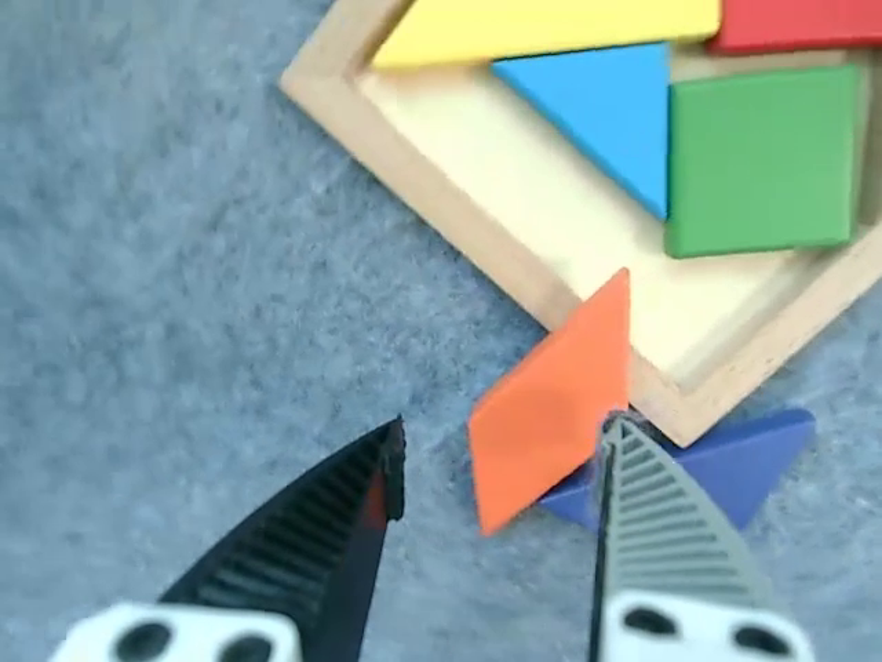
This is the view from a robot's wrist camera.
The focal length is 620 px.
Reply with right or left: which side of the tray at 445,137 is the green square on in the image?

right

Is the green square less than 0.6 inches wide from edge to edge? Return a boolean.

false

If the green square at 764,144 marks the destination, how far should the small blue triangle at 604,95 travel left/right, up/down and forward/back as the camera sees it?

right 1.2 inches; down 0.4 inches; back 0.1 inches

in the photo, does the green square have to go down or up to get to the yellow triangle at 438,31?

up

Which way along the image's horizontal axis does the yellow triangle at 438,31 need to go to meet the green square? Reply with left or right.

right

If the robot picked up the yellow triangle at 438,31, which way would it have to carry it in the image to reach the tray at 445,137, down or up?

down

